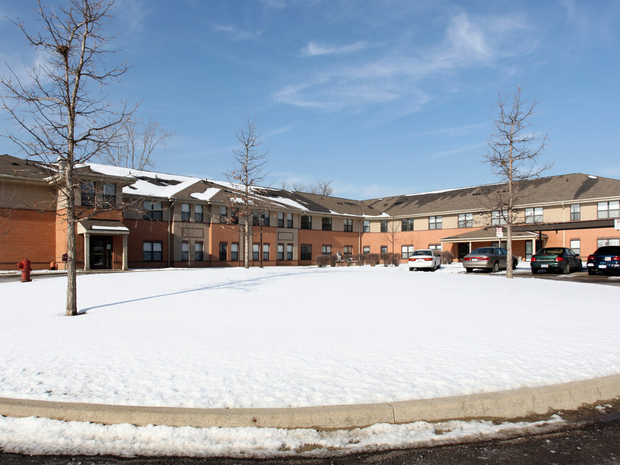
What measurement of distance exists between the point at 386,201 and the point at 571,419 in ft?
185

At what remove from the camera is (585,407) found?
4.71 meters

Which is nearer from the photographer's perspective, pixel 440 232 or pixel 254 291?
pixel 254 291

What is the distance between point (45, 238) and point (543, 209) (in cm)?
4196

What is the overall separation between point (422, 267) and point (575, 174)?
24.6 metres

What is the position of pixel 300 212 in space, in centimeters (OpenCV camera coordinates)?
(-104, -203, 4595)

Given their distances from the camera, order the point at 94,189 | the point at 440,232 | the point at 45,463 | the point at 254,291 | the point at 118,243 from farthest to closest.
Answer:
the point at 440,232, the point at 118,243, the point at 254,291, the point at 94,189, the point at 45,463

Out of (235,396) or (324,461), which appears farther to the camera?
(235,396)

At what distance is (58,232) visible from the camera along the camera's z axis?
103 feet

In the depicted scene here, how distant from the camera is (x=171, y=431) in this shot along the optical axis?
3.88 meters

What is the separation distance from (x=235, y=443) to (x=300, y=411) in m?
0.64

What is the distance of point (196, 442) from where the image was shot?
3756 millimetres

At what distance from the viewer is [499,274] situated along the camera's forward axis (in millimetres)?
25983

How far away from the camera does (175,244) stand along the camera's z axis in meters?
36.7

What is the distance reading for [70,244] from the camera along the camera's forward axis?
1025cm

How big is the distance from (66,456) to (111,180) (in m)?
29.8

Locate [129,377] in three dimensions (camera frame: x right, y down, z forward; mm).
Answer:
(-2066, 1661, 5063)

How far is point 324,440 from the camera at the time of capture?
3.82 m

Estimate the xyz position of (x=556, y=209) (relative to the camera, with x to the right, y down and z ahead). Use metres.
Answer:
(22.33, -2.05, 41.24)

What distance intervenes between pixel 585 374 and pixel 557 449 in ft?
6.12

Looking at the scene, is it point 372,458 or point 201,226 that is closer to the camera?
point 372,458

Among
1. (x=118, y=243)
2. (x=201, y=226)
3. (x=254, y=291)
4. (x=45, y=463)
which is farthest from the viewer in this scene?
(x=201, y=226)

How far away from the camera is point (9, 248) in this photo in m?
29.9
